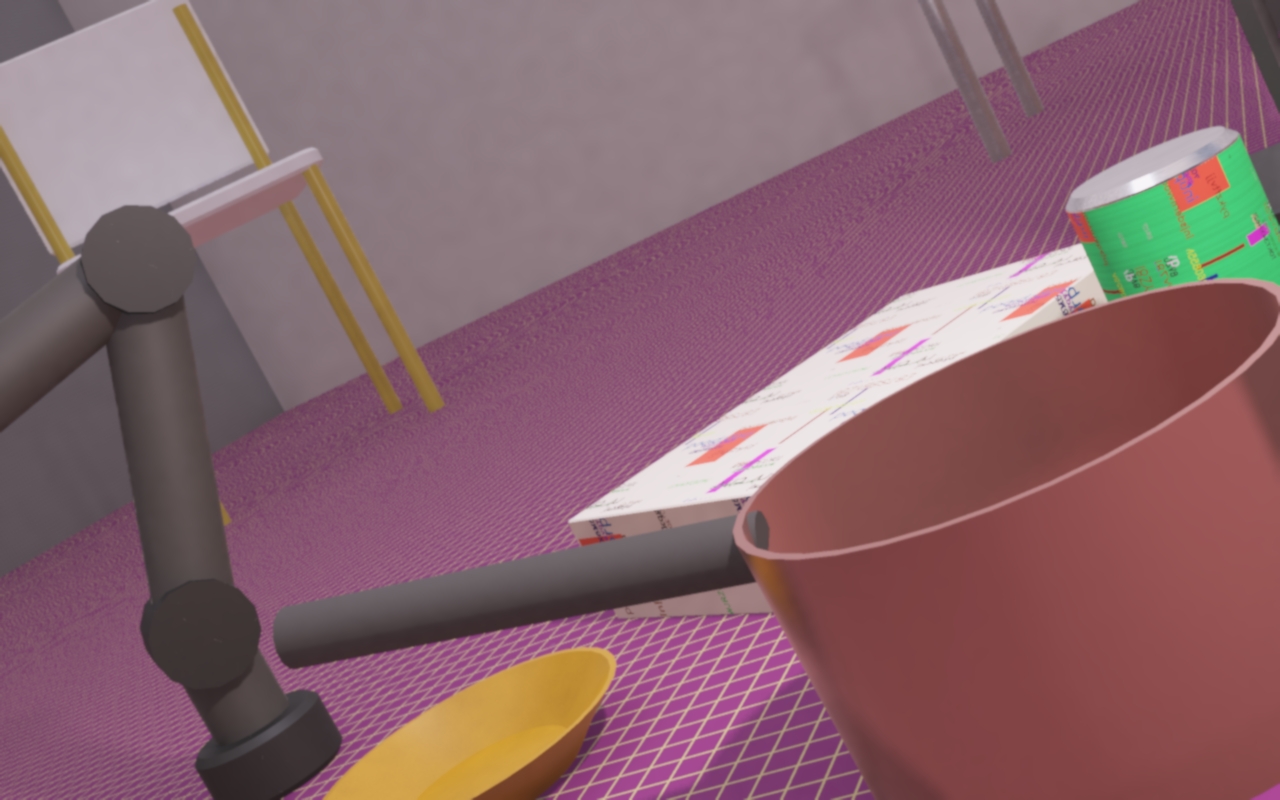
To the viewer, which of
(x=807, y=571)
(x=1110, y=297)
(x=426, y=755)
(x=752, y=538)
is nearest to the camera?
(x=807, y=571)

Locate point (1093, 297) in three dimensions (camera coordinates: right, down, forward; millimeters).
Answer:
(222, -50, 717)

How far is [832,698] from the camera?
0.41m

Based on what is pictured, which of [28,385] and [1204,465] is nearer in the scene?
[1204,465]

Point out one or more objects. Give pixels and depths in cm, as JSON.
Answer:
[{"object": "pot", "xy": [1002, 605], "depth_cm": 35.6}]

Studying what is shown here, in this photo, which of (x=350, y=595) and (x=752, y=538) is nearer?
(x=752, y=538)

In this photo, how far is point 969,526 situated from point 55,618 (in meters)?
2.06

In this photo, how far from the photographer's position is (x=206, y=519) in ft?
2.49

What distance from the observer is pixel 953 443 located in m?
0.51

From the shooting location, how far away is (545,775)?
57.8 cm

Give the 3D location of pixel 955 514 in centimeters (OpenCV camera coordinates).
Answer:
(11.1, 4.0, 51.4)

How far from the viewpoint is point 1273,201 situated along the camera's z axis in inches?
35.23

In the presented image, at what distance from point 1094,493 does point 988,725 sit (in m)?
0.07

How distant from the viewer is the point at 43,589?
277.3 centimetres

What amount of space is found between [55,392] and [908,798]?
13.664 ft

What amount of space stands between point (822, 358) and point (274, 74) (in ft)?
13.27

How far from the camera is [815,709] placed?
536 mm

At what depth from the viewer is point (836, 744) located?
0.50 metres
